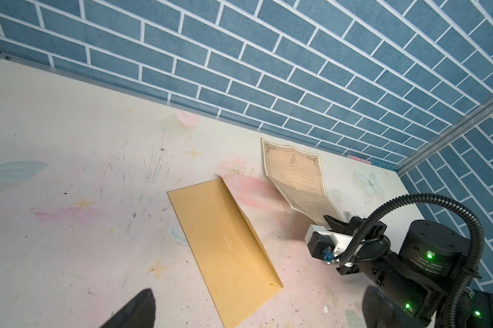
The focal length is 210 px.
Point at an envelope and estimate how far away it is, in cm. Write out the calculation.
Pixel: (241, 279)
Edges: (197, 262), (258, 236)
Size in pixels = √((258 − 197)² + (262 − 236)²) = 66 px
Real size ≈ 11.4 cm
Distance from the camera = focal length × real size / size in pixels = 210 × 11.4 / 66 = 36.3 cm
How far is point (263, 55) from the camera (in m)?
0.46
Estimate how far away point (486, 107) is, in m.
0.65
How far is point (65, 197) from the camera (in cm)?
29.3
